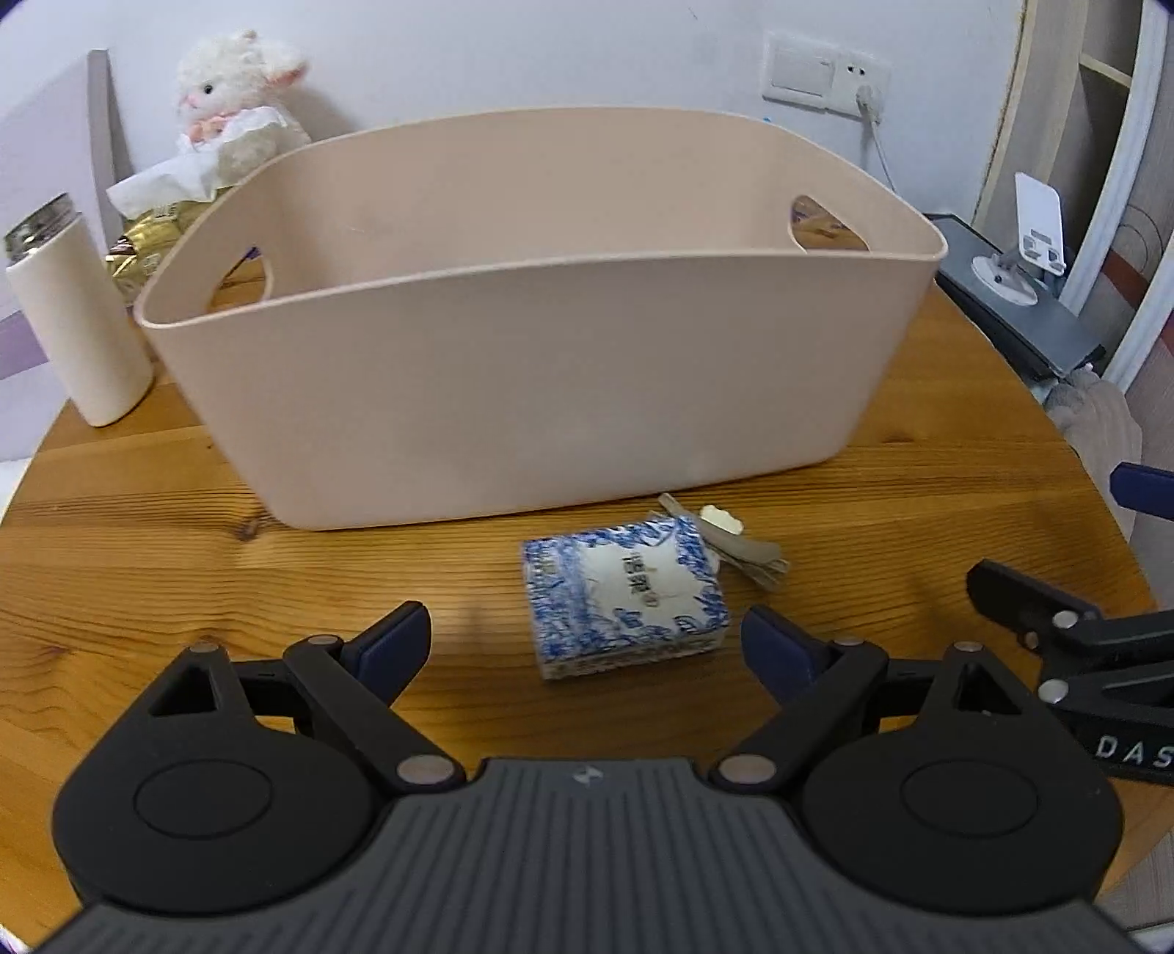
Input: 4 centimetres of clearance, enough for the blue-and-white patterned tissue pack? Return a boolean.
Output: false
Input: Does the large beige plastic basket or the warm brown wooden table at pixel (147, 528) sit farther from the camera?
Output: the warm brown wooden table
Input: What's nearer the camera in this picture, the white plush lamb or the blue-and-white patterned tissue pack?
Output: the blue-and-white patterned tissue pack
Input: Now find how far the blue-and-white patterned tissue pack at pixel (623, 594) is from the large beige plastic basket at pixel (544, 353). No need to be exact. Say it as you would aloud.
Output: eight centimetres
